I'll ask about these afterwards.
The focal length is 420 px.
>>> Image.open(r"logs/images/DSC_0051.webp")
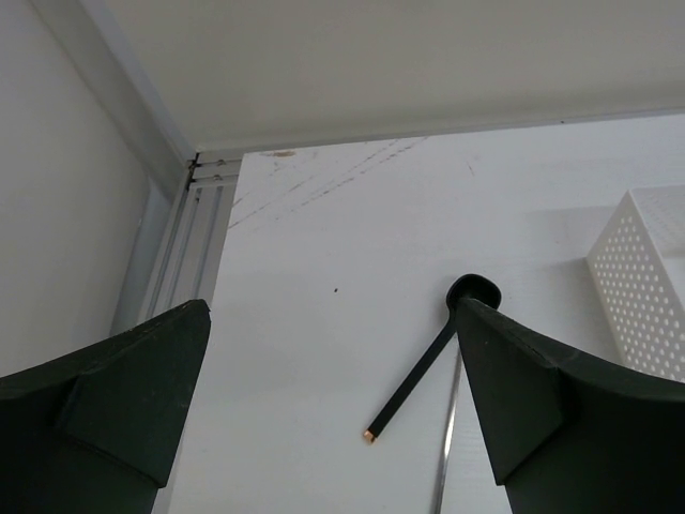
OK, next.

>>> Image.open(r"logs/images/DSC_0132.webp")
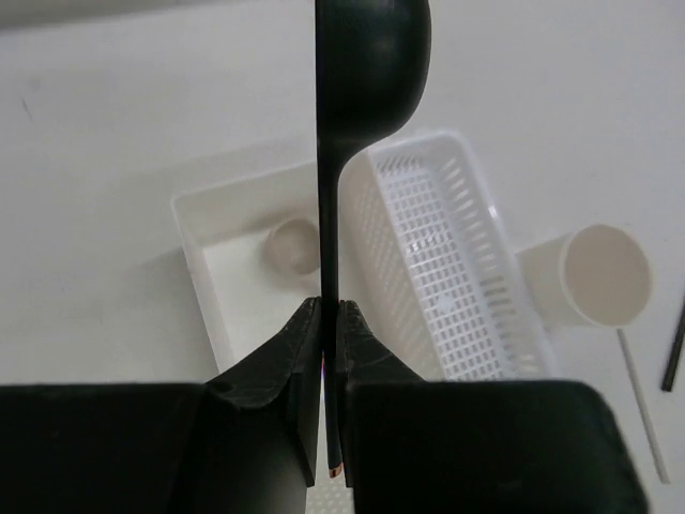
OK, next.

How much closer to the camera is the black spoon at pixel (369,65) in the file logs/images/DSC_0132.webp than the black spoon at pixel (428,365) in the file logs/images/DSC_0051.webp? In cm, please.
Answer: 27.0 cm
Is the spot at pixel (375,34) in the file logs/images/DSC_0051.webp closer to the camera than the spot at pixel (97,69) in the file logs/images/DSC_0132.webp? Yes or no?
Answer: no
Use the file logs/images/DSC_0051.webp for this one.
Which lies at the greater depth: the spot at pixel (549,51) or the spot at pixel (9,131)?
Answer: the spot at pixel (549,51)
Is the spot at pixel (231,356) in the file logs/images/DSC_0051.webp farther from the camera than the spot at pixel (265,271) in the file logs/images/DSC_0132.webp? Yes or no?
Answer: yes
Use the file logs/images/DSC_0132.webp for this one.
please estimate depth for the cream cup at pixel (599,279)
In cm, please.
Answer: roughly 32.6 cm
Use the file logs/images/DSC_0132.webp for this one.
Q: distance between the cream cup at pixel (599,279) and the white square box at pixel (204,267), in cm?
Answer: roughly 30.7 cm
